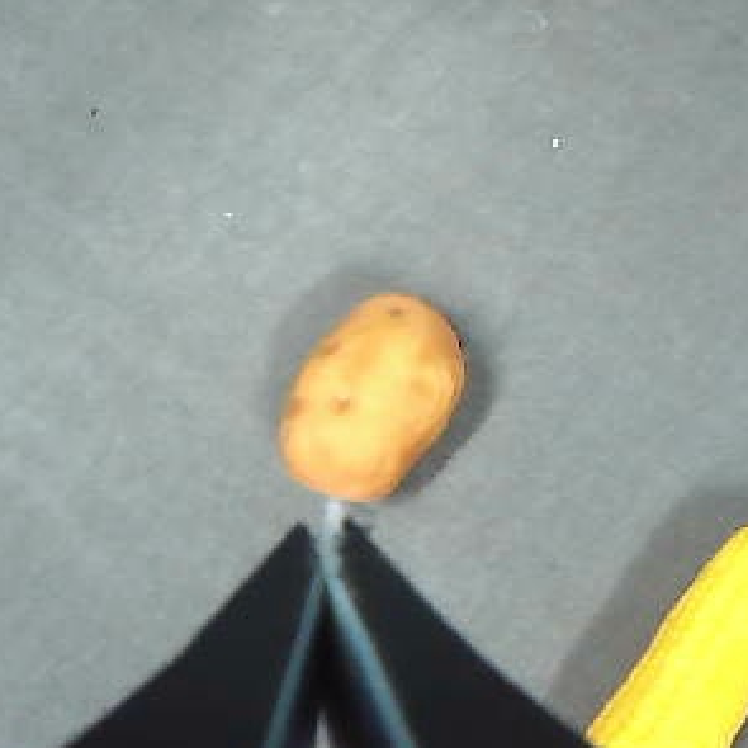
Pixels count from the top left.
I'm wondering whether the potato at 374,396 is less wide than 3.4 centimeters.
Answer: no
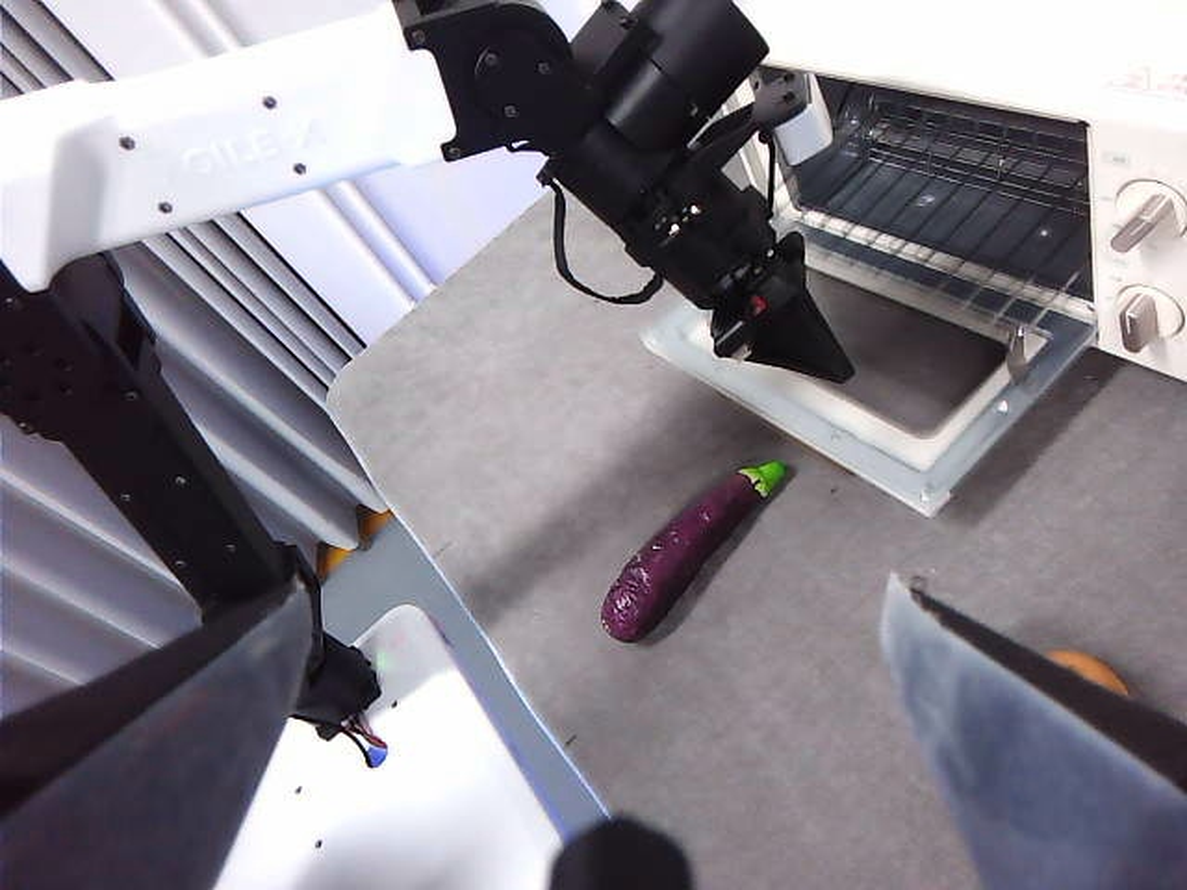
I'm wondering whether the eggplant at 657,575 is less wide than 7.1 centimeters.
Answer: yes
